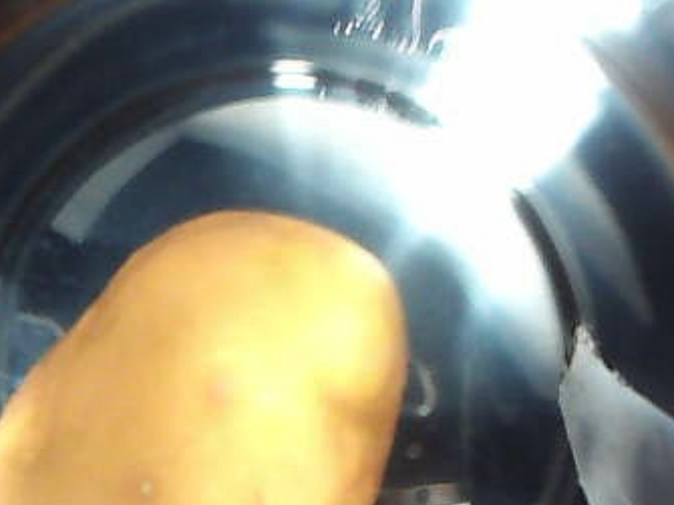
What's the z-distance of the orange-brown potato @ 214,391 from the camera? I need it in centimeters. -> 13.1
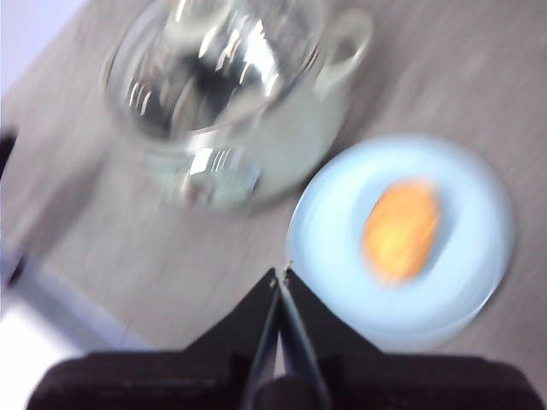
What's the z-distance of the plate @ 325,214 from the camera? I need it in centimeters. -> 41.8
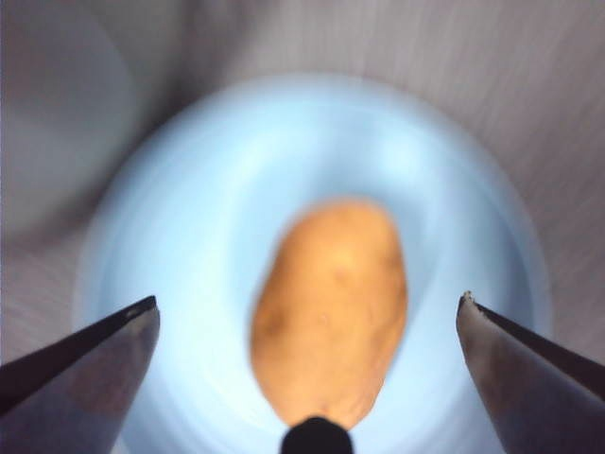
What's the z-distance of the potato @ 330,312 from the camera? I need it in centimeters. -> 15.7
